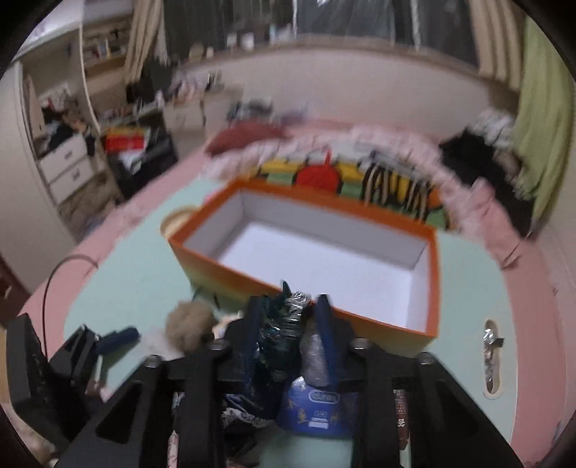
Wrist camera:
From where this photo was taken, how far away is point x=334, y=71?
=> 1040 mm
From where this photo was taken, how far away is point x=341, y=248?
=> 269 mm
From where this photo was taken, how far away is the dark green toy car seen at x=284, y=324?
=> 117 mm
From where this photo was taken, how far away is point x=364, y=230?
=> 246 mm
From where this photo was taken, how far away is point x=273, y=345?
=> 112 mm
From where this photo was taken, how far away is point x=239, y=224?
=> 301 mm
